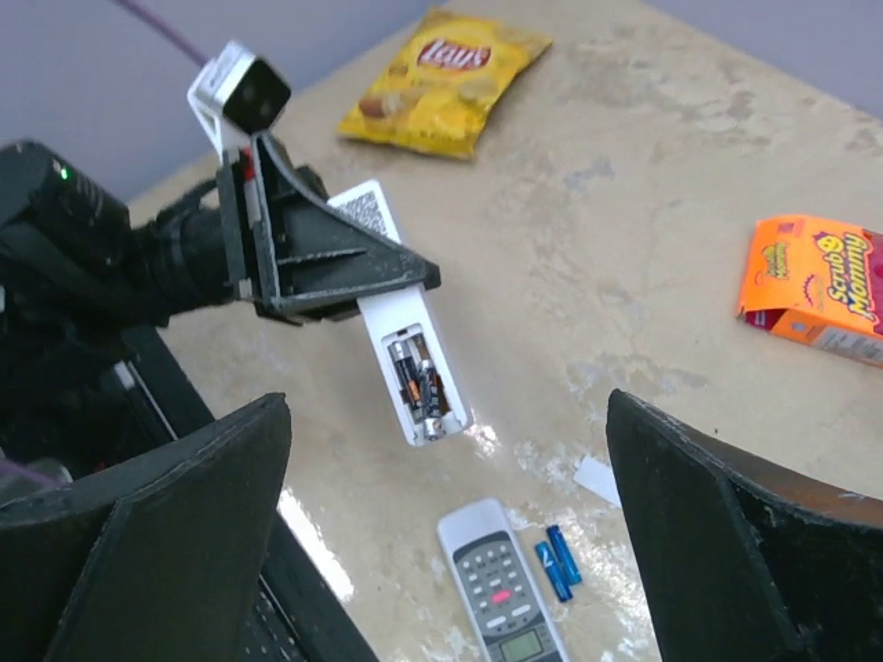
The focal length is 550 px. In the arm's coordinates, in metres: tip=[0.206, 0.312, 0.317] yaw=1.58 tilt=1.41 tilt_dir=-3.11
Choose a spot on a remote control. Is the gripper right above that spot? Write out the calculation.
Remote control: pixel (507, 610)
Where the gripper would land: (498, 562)
Gap right in the picture ≈ 0.005 m
Gap up in the picture ≈ -0.031 m
Picture right, in the arm's axes = (cos(yaw), sin(yaw)) = (cos(1.58), sin(1.58)) = (-0.009, 1.000)
Picture up, in the arm's axes = (-sin(yaw), cos(yaw)) = (-1.000, -0.009)
Move = gap right × picture right + gap up × picture up = 0.005 × (-0.009, 1.000) + (-0.031) × (-1.000, -0.009) = (0.031, 0.005) m
Goal = tip + move = (0.206, 0.312) + (0.031, 0.005) = (0.237, 0.317) m
Length of the move = √(0.031² + 0.005²) = 0.031 m
Lined up (within 0.02 m)? 0.031 ≥ 0.02, so no
